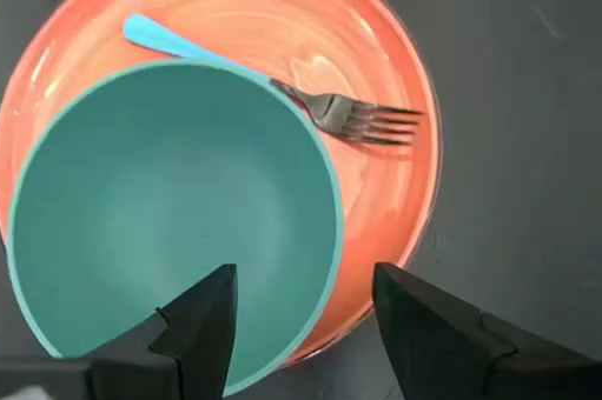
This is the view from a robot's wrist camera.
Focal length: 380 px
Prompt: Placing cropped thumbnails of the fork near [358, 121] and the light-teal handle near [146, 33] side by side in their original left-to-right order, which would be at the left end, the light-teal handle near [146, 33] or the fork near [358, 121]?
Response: the light-teal handle

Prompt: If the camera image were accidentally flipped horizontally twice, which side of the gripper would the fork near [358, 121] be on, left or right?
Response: right

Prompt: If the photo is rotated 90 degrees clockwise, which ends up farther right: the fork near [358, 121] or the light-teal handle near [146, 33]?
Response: the light-teal handle

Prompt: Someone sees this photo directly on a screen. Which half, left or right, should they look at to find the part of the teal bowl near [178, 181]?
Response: left

